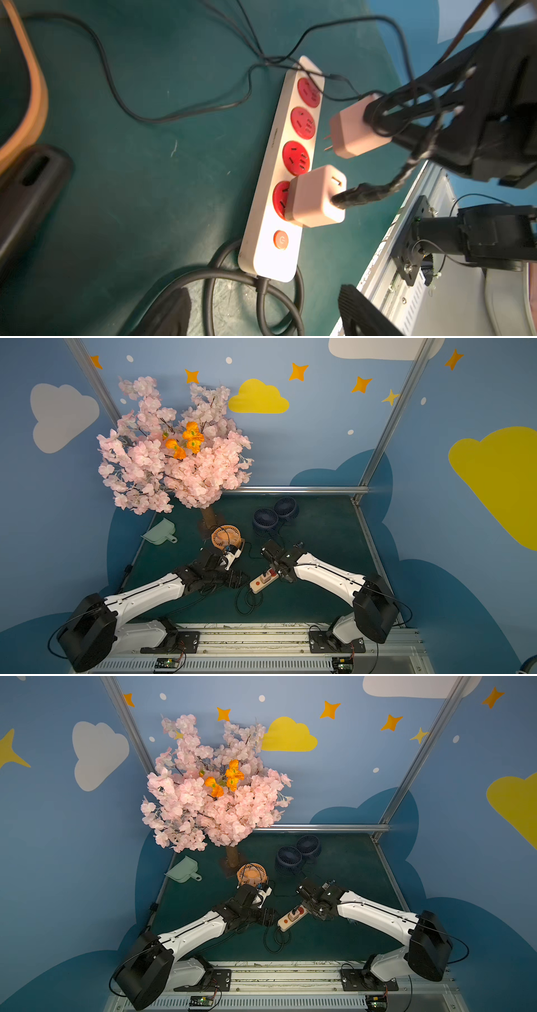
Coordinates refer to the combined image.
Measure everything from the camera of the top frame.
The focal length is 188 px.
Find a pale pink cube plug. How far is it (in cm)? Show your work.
Location: (354, 130)
Edge pixels: (349, 107), (367, 151)
Size in pixels = sqrt((367 - 349)^2 + (151 - 107)^2) = 48 px
Real size ≈ 4.3 cm
Distance from the camera = focal length * real size / size in pixels = 188 * 4.3 / 48 = 16.8 cm
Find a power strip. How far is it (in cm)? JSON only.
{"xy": [270, 262], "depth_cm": 15.8}
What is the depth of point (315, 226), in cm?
16.1
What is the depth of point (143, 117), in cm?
15.0
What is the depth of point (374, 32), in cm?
42.1
